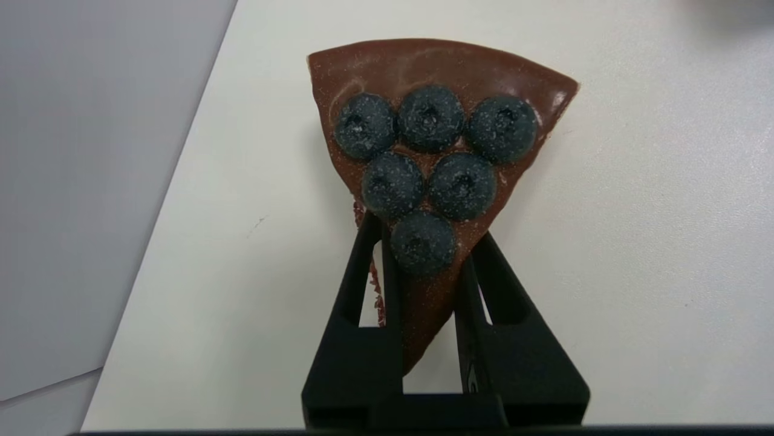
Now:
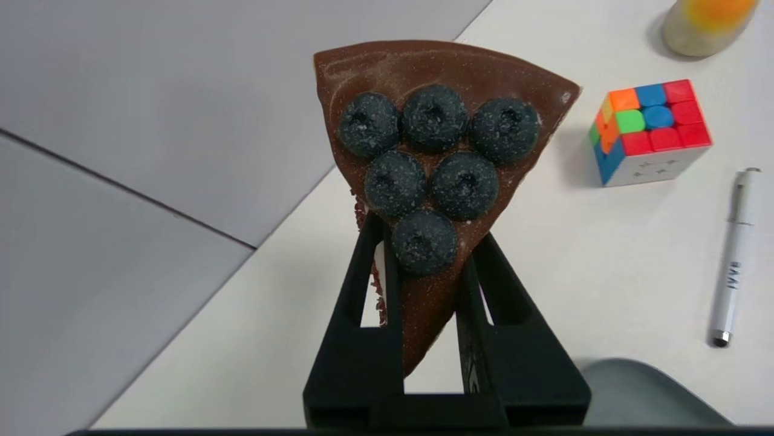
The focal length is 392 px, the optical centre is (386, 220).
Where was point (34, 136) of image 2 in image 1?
out of view
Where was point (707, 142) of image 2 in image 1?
out of view
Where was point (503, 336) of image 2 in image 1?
on the gripper
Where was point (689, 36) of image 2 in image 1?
out of view
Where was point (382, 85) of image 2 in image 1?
moved
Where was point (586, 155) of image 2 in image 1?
out of view
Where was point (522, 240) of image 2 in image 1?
[625, 218]
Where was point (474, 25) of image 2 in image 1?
out of view
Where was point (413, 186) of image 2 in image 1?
moved
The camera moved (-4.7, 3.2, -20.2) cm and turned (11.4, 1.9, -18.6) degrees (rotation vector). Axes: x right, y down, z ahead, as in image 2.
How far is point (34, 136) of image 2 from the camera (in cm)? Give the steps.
Same point in image 1: out of view, so can't triangulate
Depth: about 19.1 cm
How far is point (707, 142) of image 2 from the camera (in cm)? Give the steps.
Same point in image 1: out of view, so can't triangulate
Depth: about 26.5 cm
